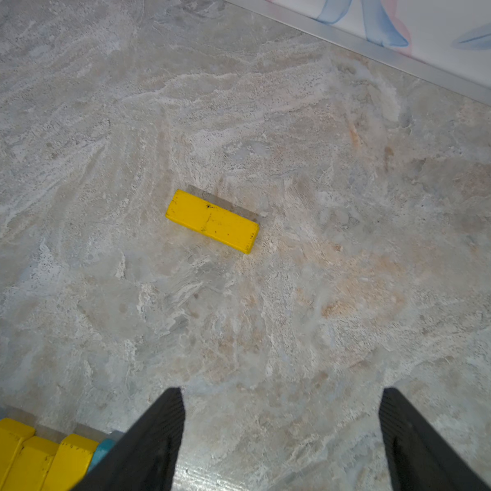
Distance from the fingertips to the yellow building block at (30, 467): twenty-eight centimetres.
